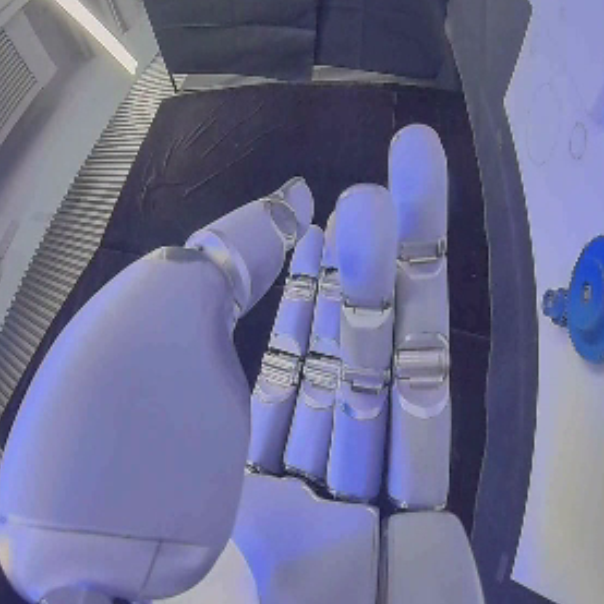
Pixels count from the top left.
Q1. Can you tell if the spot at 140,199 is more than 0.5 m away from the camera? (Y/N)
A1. Y

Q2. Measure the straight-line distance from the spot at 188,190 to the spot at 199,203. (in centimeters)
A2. Approximately 7.4 cm

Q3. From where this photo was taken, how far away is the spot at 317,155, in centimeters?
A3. Approximately 94.4 cm

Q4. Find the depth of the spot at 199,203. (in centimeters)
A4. Approximately 93.7 cm

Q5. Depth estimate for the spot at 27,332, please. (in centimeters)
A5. Approximately 93.3 cm

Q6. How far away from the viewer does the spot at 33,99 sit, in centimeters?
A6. Approximately 111.8 cm

